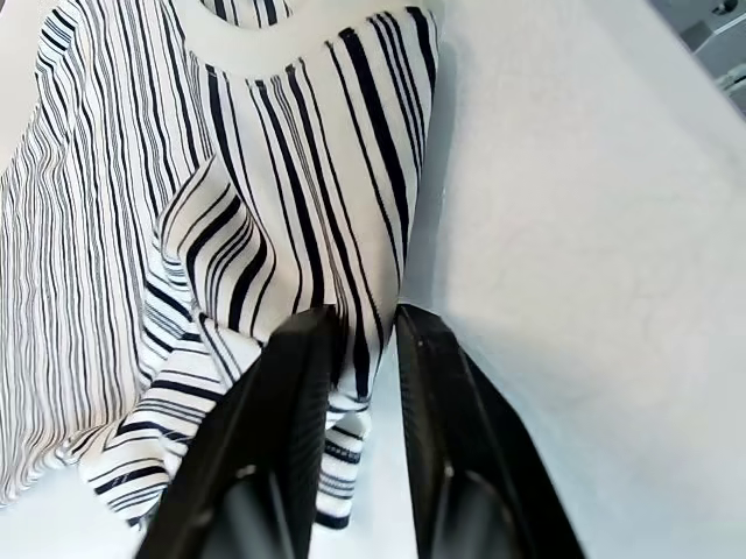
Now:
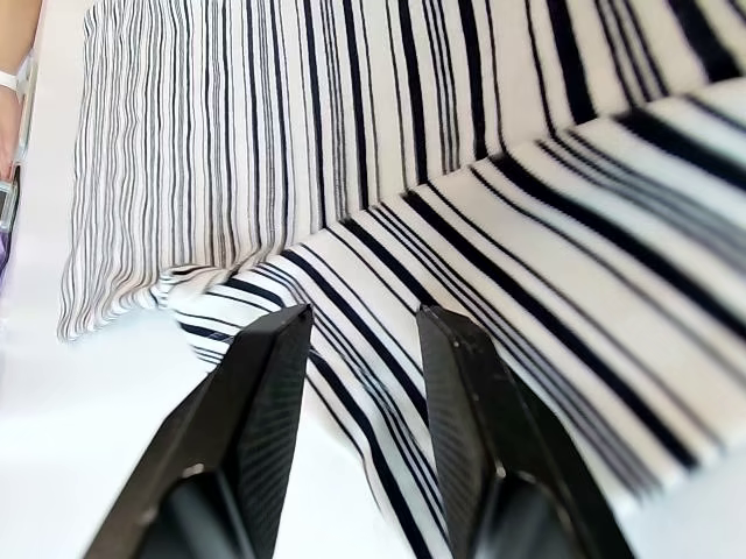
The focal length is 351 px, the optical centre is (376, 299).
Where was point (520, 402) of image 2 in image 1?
on the gripper
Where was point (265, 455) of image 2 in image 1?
on the gripper
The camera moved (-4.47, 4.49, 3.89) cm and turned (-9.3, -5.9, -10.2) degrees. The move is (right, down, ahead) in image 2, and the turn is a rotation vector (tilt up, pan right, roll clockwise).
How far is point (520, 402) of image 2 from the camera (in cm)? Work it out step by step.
In image 1: it moves with the camera, so can't triangulate
Depth ≈ 6.0 cm
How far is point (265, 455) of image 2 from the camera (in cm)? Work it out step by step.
In image 1: it moves with the camera, so can't triangulate
Depth ≈ 6.5 cm
